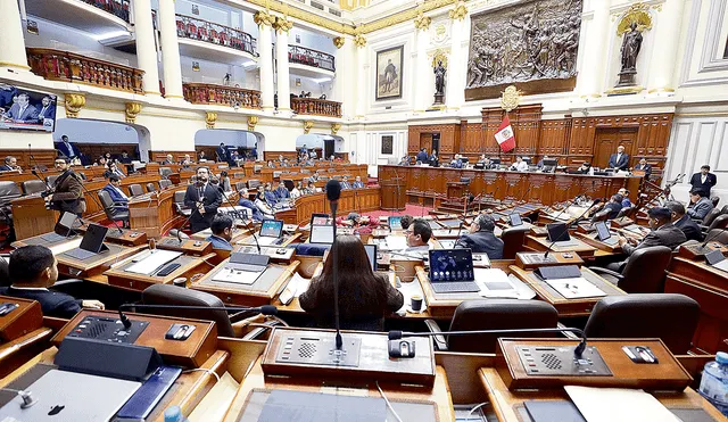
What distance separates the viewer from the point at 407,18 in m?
14.5

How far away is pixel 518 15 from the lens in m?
11.4

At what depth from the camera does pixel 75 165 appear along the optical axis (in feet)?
26.0

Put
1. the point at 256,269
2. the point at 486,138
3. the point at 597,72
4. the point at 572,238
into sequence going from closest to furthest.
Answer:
the point at 256,269, the point at 572,238, the point at 597,72, the point at 486,138

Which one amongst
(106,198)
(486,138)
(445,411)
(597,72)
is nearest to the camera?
(445,411)

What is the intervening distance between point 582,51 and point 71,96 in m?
14.5

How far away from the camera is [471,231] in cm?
389

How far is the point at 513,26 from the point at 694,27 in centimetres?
480

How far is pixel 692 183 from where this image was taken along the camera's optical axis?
24.5ft

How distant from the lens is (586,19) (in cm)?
999

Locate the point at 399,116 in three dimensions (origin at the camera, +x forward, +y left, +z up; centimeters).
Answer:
(1538, -168, 442)

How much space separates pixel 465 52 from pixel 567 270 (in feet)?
40.6

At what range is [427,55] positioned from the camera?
46.0 feet

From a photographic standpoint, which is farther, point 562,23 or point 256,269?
point 562,23

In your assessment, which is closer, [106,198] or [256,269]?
[256,269]

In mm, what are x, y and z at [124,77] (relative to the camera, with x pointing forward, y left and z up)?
(9719, 7088, 3940)

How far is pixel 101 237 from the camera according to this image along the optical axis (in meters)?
2.94

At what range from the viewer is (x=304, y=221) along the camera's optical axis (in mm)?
7645

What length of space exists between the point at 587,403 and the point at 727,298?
2431mm

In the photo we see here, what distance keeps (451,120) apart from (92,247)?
41.2 ft

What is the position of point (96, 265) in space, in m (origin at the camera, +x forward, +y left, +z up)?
(2.71, 2.21, -0.45)

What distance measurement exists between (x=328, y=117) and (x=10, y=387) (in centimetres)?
1602
